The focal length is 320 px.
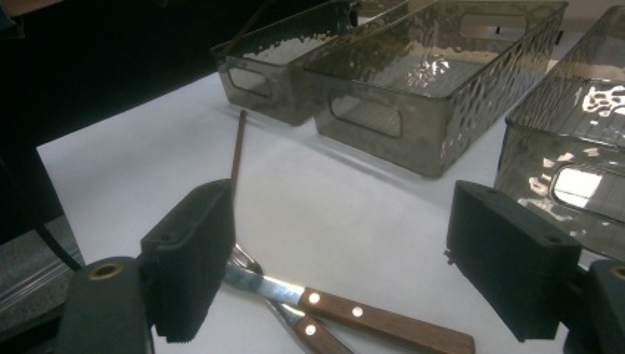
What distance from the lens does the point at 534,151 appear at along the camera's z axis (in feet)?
0.617

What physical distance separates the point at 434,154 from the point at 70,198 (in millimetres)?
376

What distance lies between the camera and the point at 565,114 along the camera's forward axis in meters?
0.310

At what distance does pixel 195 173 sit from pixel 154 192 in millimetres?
45

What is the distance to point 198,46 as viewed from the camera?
1052 mm

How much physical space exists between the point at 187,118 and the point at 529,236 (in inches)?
17.96

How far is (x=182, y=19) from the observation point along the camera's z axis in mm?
1004

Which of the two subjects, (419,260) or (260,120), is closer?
(419,260)

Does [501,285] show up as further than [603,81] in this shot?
No

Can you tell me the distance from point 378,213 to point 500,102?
17.3 cm

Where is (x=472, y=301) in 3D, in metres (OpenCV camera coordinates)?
(0.096, 0.074, 0.190)

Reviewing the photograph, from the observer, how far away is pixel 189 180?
1.104 feet

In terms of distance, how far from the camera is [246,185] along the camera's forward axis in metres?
0.314

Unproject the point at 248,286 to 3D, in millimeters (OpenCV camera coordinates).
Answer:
(-44, 76, 221)

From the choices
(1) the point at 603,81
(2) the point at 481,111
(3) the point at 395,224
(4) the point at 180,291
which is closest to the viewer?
(4) the point at 180,291

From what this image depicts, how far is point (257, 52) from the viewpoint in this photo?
18.92 inches

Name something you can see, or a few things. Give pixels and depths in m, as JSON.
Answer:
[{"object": "knife", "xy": [369, 316], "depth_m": 0.185}]

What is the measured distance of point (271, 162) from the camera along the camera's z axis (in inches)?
13.24
